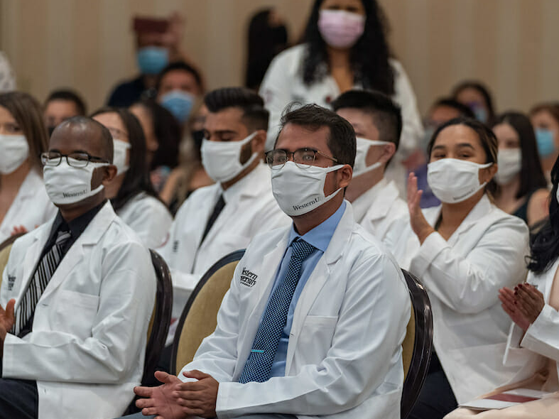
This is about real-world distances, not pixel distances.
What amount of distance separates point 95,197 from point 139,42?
27.2 feet

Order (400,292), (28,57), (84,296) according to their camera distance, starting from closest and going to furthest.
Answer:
(400,292), (84,296), (28,57)

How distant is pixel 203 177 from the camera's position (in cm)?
1111

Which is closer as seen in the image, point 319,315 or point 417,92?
point 319,315

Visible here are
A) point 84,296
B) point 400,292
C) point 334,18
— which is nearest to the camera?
point 400,292

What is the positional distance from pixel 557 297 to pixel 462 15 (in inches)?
466

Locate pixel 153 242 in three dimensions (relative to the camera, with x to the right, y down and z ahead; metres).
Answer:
(-0.52, 0.14, 9.01)

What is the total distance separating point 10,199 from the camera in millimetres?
9797

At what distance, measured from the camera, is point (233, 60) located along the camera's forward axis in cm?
1722

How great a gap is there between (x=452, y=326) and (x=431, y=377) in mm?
191

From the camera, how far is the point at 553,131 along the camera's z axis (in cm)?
1318

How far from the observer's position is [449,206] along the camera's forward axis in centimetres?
798

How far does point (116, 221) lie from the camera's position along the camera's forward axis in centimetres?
721

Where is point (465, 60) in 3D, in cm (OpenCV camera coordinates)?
(161, -129, 1860)

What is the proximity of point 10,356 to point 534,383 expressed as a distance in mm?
1684

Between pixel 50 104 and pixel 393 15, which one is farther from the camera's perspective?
pixel 393 15

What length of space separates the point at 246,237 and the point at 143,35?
708cm

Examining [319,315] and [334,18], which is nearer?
[319,315]

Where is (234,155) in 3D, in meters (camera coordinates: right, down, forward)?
(-0.18, -0.22, 8.78)

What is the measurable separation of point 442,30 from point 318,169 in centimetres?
1257

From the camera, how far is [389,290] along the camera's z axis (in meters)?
5.73

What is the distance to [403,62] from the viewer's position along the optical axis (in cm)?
1828

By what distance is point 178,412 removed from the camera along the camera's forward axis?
18.8 feet
